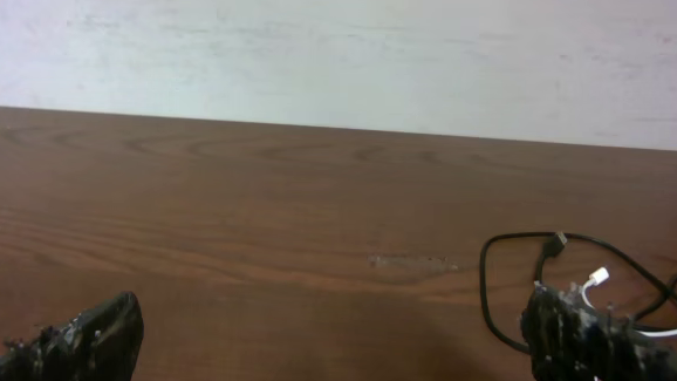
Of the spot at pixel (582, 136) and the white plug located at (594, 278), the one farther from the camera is the spot at pixel (582, 136).
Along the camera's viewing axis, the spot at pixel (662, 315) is 32.1cm out.
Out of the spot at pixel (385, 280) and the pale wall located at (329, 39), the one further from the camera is the pale wall located at (329, 39).
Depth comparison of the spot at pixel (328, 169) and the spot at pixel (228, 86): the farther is the spot at pixel (228, 86).
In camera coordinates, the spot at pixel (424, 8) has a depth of 52.1cm.
